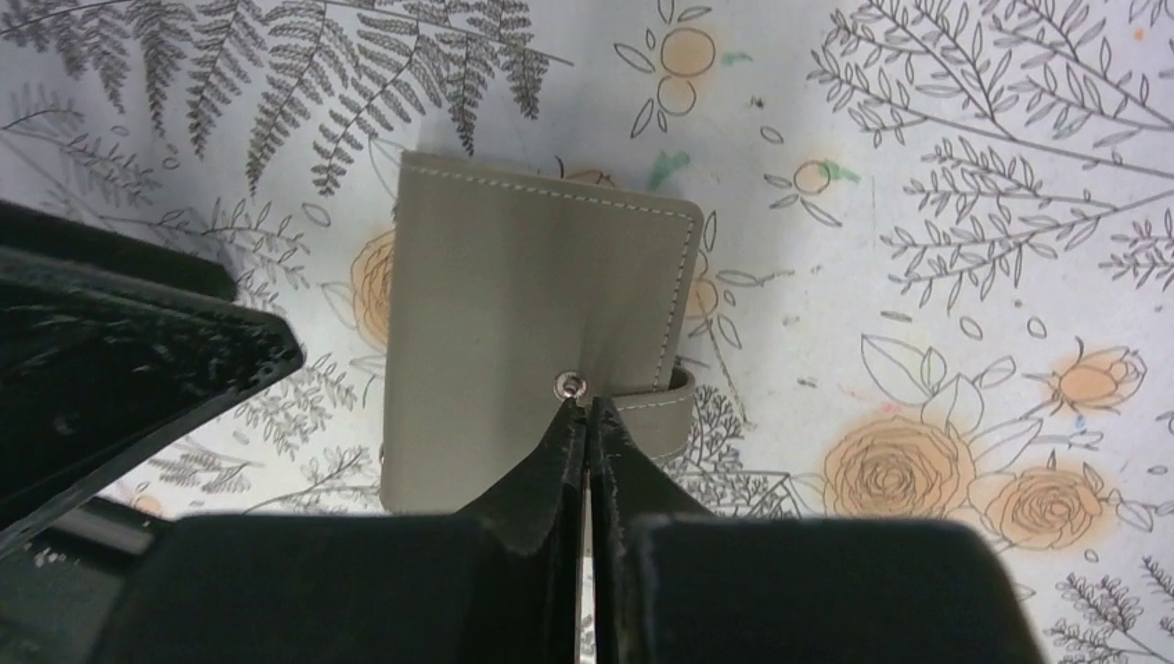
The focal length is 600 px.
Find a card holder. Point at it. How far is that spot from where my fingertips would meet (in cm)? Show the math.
Where the fingertips would meet: at (589, 412), depth ≈ 14.9 cm
Card holder: at (544, 263), depth ≈ 14.8 cm
Forward = object depth − fingertip depth = 14.8 − 14.9 = -0.1 cm
Right of the fingertips ≈ -1.1 cm
Down from the fingertips ≈ -3.7 cm
Total distance = √(forward² + right² + down²) = √((-0.1)² + (-1.1)² + (-3.7)²) = 3.9 cm
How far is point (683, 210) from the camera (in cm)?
14.4
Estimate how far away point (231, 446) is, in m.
0.200
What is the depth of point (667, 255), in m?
0.145
